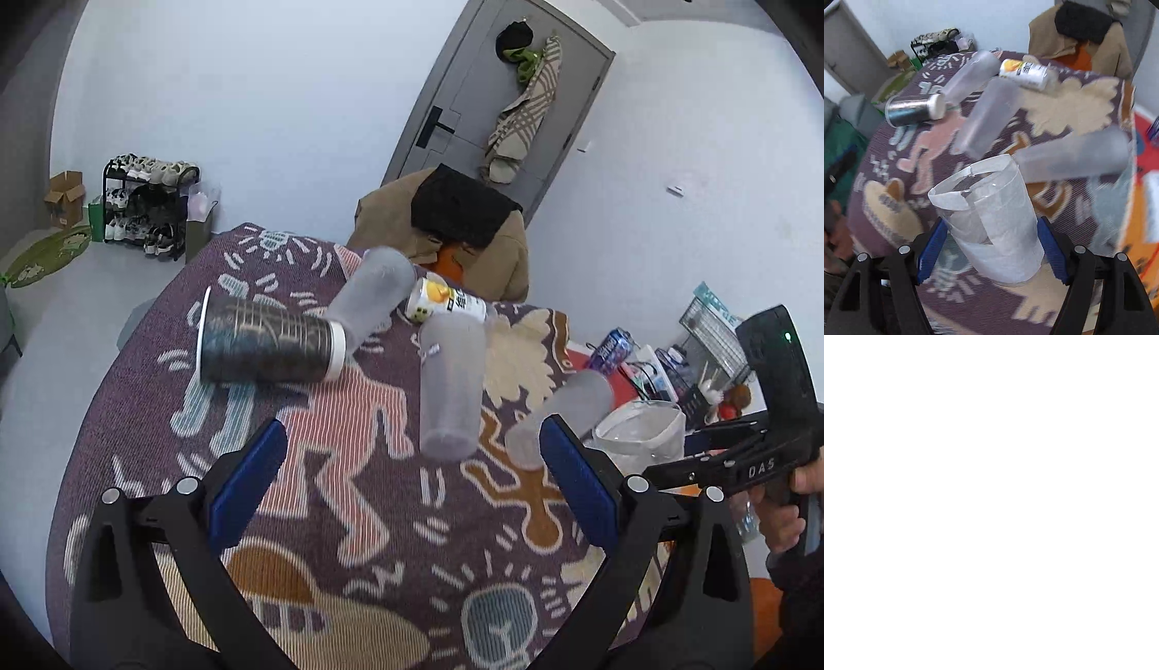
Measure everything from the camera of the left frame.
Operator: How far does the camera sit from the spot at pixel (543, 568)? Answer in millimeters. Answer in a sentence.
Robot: The spot at pixel (543, 568) appears at a camera distance of 231 mm.
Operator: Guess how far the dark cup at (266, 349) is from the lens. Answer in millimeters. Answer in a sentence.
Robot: The dark cup at (266, 349) sits 247 mm from the camera.
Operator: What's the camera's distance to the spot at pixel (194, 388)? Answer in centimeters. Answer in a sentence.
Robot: From the lens, the spot at pixel (194, 388) is about 24.3 cm away.
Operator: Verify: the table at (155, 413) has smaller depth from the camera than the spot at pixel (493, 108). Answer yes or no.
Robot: Yes.
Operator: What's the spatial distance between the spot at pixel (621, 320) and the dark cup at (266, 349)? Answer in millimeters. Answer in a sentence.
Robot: The actual distance between the spot at pixel (621, 320) and the dark cup at (266, 349) is close to 1241 mm.
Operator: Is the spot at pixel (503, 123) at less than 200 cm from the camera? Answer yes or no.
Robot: Yes.
